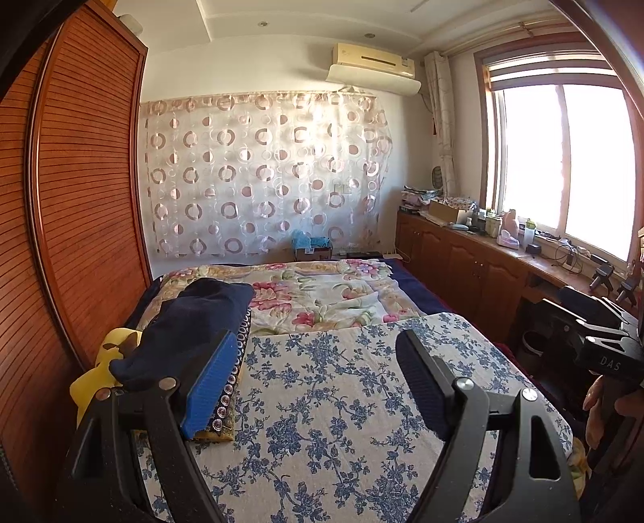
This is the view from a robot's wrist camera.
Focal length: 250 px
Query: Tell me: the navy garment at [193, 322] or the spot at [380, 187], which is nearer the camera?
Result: navy garment at [193, 322]
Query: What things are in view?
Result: A bed with floral covers, a dark folded cloth, a yellow cloth item, a wooden wardrobe, a curtain with circles, an air conditioner, a window, cluttered wooden cabinets and black grippers.
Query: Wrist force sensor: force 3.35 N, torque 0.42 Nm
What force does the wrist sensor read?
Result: The wrist sensor reads a force of 3.35 N.
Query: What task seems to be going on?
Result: Tidying the bedding
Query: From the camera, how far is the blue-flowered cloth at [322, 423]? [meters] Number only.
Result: 0.29
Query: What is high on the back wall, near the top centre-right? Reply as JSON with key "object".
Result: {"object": "air conditioner"}
